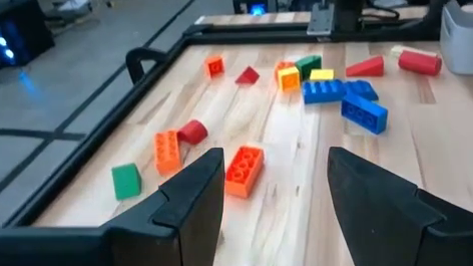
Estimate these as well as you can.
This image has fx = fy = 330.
**Question:** Which side of the image would the yellow block at pixel (321, 74) move toward on its way to the orange block at pixel (244, 171), the left or the right?
**Answer:** left

**Question:** The yellow block at pixel (321, 74) is fixed in place; which horizontal direction should the red curved block at pixel (192, 134) be shifted to reach it?
**Answer:** right

**Question:** The orange block at pixel (244, 171) won't move. To reach it, does the yellow block at pixel (321, 74) go up or down in the image?
**Answer:** down

**Question:** Is the width of the orange block at pixel (244, 171) greater than 2 centimeters? Return a boolean.
**Answer:** true

**Question:** To reach the red curved block at pixel (192, 134) in this image, which way should the yellow block at pixel (321, 74) go vertically?
**Answer:** down

